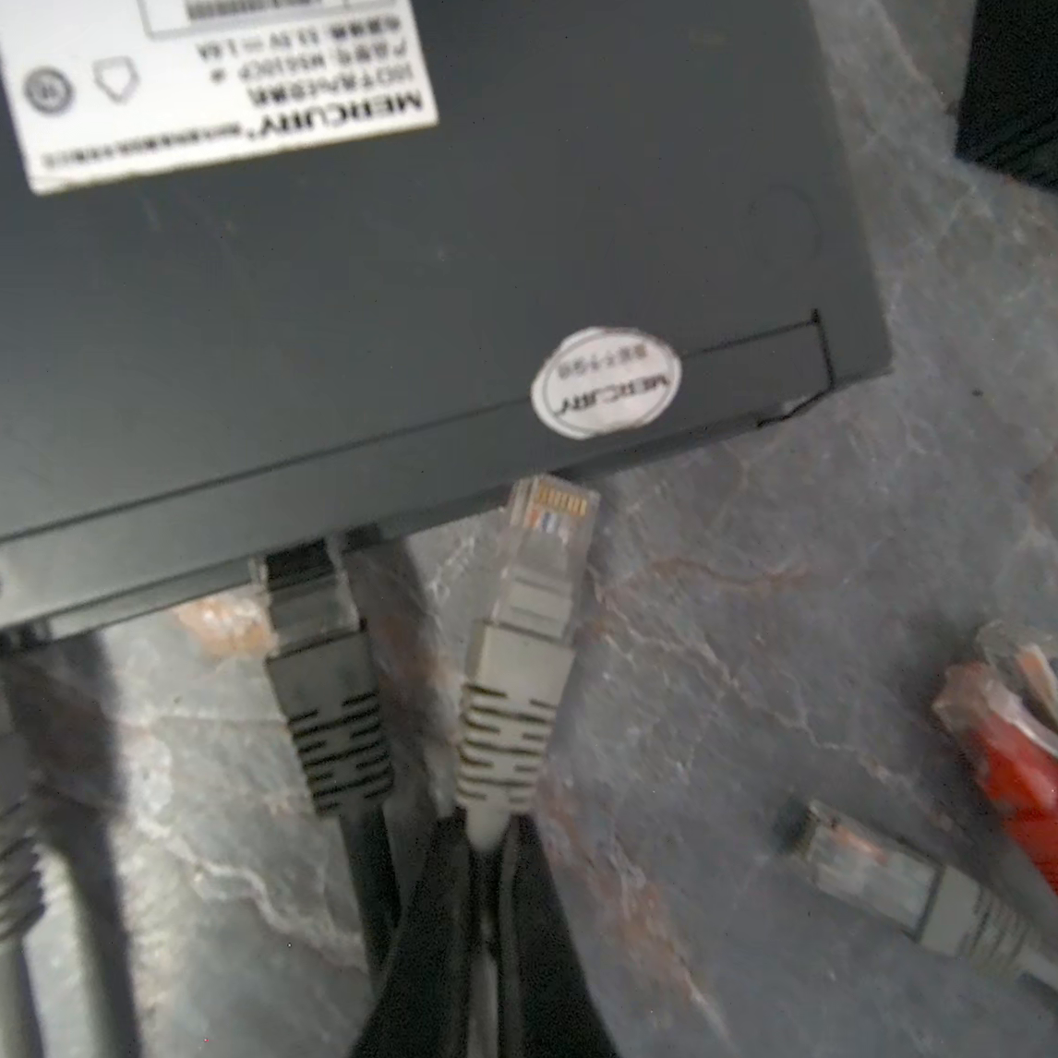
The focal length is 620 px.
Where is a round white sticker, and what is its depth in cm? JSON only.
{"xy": [611, 374], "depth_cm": 8.3}
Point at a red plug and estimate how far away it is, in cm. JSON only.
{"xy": [1049, 812], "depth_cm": 10.3}
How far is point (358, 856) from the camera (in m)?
0.09
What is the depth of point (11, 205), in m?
0.07
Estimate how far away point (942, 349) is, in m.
0.12
